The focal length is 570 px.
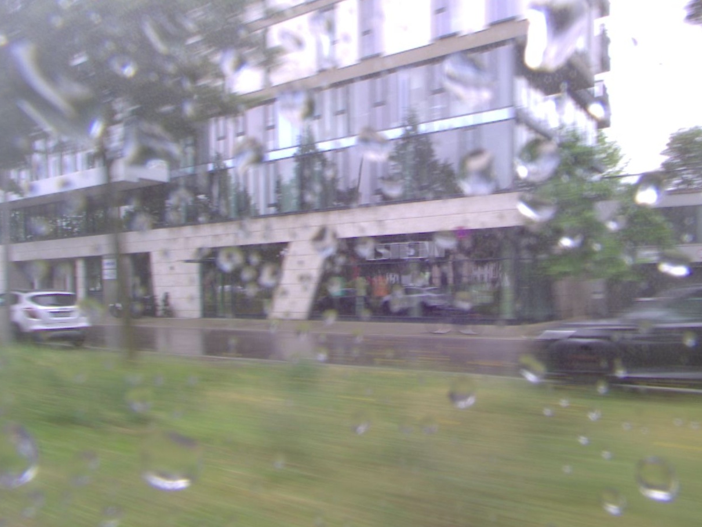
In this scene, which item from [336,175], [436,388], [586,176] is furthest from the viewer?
[336,175]

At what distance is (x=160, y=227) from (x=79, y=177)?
4.84 metres

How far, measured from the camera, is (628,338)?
701 centimetres

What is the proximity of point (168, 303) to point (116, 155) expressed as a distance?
21.3m

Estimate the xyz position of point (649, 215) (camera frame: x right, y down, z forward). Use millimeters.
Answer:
(12418, -1963, 22515)

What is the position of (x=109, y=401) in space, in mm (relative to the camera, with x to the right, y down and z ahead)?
(-2616, 1464, 6547)

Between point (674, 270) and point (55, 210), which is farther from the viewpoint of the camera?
point (55, 210)

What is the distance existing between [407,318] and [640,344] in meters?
15.6

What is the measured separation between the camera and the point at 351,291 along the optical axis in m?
25.2

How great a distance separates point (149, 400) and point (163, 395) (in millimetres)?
602

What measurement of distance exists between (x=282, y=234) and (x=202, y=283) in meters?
6.15

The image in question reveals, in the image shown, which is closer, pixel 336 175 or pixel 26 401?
pixel 26 401

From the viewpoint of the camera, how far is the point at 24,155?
33.3ft

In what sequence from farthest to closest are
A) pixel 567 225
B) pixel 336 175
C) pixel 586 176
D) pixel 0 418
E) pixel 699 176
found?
pixel 699 176
pixel 336 175
pixel 586 176
pixel 567 225
pixel 0 418

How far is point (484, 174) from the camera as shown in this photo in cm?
2567

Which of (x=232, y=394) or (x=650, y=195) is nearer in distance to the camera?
(x=232, y=394)

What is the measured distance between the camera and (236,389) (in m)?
6.92

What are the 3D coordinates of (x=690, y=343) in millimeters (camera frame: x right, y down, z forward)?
(4224, 955, 6615)

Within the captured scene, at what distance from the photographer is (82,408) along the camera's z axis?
6.60 metres

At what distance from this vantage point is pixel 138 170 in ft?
100

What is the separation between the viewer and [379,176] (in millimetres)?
28282

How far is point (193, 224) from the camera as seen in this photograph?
30696 mm

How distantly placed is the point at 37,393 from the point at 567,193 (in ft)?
50.9
